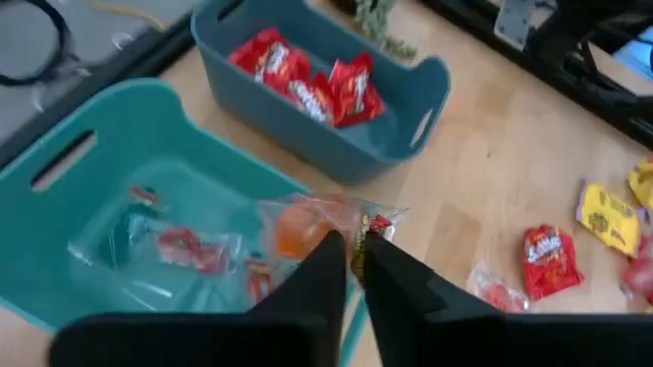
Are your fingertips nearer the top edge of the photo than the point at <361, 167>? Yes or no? No.
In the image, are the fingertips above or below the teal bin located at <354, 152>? Below.
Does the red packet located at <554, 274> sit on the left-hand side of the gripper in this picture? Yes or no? No.
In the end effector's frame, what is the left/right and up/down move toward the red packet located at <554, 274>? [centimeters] 21.7 cm to the right, 14.1 cm down.
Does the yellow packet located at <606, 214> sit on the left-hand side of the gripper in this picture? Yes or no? No.
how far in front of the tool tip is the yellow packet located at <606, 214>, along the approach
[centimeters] 25.5 cm.
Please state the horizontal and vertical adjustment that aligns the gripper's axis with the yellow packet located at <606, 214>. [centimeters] 31.5 cm to the right, 10.6 cm down.
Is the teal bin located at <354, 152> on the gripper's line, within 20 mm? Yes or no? Yes.
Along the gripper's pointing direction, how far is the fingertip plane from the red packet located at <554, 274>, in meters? 0.185 m.
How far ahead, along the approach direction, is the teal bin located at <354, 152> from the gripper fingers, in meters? 0.137 m.
